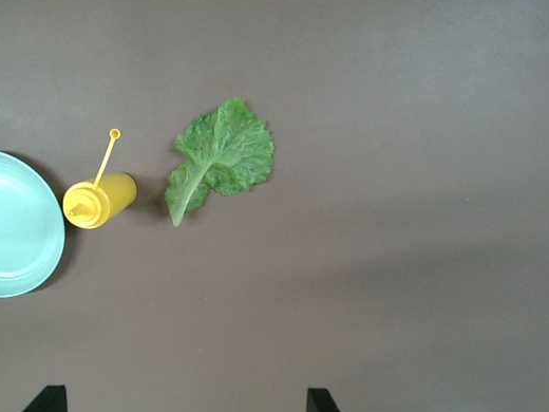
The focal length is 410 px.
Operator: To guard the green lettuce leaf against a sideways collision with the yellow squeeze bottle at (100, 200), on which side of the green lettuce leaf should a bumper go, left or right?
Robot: left
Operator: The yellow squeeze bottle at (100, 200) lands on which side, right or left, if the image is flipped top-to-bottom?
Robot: left
